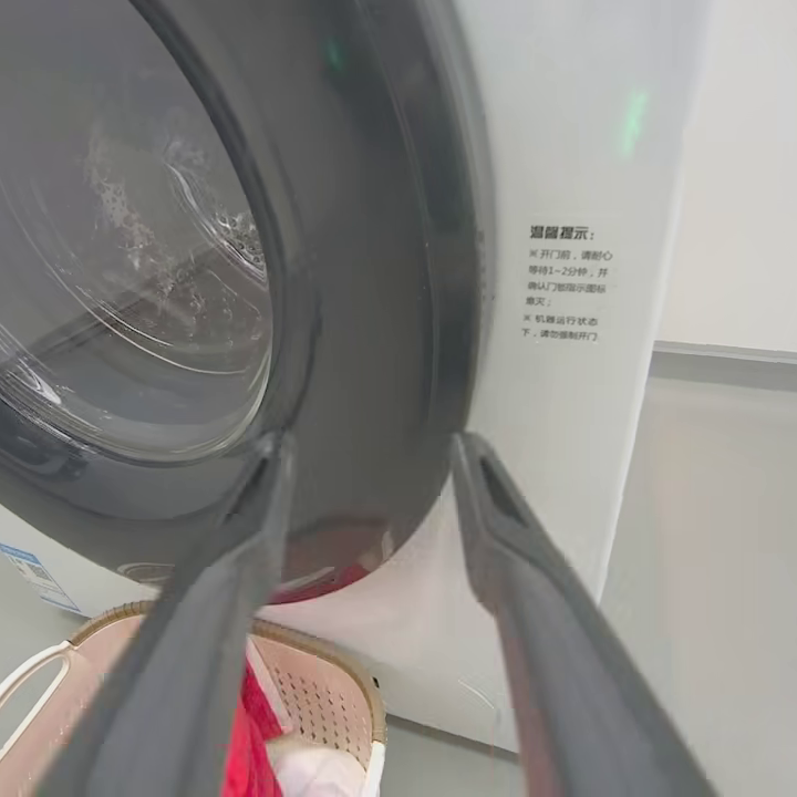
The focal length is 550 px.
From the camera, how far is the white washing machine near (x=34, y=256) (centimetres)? 35.5 cm
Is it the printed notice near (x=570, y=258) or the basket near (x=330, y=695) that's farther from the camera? the basket
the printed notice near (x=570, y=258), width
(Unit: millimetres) 32 mm
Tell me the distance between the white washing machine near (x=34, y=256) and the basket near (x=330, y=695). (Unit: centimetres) 37.2 cm
